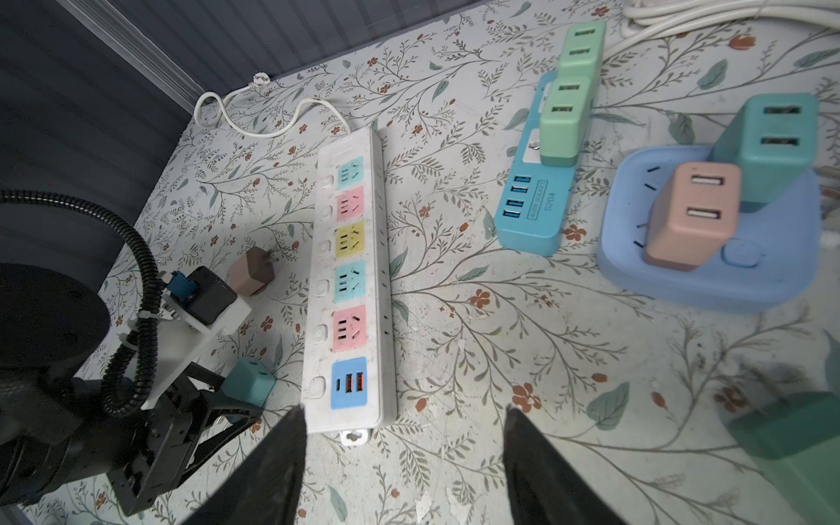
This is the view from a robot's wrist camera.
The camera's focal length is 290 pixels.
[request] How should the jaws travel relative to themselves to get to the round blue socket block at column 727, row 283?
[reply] right by 18.3 centimetres; up by 0.0 centimetres; forward by 7.7 centimetres
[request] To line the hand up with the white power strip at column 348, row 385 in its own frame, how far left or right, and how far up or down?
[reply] left by 4.3 centimetres; down by 10.6 centimetres
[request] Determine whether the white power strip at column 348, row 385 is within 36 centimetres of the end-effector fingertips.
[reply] yes
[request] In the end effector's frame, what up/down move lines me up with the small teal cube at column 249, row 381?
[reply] down by 14.6 centimetres
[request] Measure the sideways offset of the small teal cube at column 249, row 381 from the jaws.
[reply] left by 14.9 centimetres
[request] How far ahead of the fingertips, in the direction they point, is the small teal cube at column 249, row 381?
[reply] 14.6 centimetres
